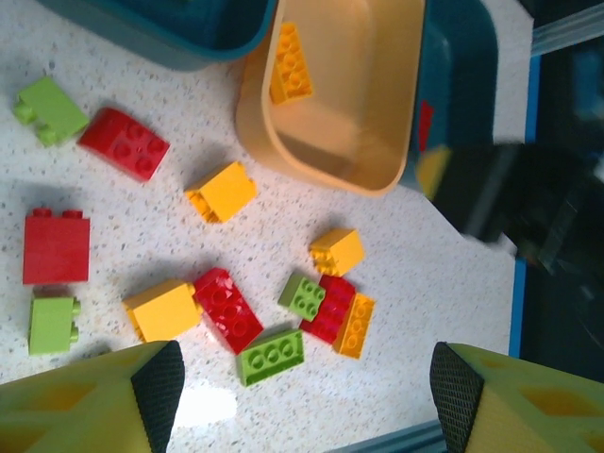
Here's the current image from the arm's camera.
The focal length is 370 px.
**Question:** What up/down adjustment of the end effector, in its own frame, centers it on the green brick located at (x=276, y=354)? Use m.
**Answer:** down by 0.179 metres

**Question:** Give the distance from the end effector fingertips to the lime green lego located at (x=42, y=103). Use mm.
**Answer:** 211 millimetres

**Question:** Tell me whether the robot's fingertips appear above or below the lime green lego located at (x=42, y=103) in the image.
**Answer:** below

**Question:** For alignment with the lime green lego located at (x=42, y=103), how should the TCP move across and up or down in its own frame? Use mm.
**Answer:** left by 150 millimetres and up by 41 millimetres

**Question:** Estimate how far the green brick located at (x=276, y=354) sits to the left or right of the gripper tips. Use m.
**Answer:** left by 0.028 metres

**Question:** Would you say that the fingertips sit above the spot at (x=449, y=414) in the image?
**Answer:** yes

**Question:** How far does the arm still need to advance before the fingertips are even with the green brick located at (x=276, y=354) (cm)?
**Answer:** 17.3 centimetres

